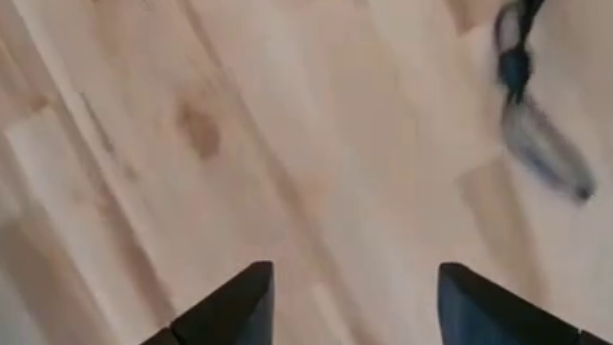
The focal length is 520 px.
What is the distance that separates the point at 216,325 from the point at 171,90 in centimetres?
25.0

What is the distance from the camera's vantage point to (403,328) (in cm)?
29.9

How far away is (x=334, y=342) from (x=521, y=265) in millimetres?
118

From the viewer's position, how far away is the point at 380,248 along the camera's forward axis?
29.8 centimetres

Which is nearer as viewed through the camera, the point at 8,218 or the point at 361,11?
the point at 361,11

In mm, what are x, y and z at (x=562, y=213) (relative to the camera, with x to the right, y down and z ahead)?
(145, 23, 288)

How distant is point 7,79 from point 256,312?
30.0 cm

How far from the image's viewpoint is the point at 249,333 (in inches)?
3.06

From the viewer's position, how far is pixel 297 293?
0.304 m

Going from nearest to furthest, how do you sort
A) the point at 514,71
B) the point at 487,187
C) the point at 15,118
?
the point at 514,71
the point at 487,187
the point at 15,118

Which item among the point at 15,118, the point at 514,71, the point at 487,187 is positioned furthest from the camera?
the point at 15,118

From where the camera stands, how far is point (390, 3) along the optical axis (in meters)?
0.292

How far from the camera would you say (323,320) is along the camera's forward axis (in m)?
0.303

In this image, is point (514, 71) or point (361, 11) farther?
point (361, 11)

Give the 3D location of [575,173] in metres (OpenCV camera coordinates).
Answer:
(0.151, 0.001, 0.286)

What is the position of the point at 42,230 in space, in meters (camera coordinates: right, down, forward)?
(-0.162, 0.036, 0.317)

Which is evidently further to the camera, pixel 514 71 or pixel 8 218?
pixel 8 218

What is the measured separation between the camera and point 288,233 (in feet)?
0.995

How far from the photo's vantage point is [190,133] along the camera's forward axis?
306mm

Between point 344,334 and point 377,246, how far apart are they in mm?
57

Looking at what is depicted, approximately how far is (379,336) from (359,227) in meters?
0.066

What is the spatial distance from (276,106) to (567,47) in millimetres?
164

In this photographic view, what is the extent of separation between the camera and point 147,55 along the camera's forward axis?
0.306m
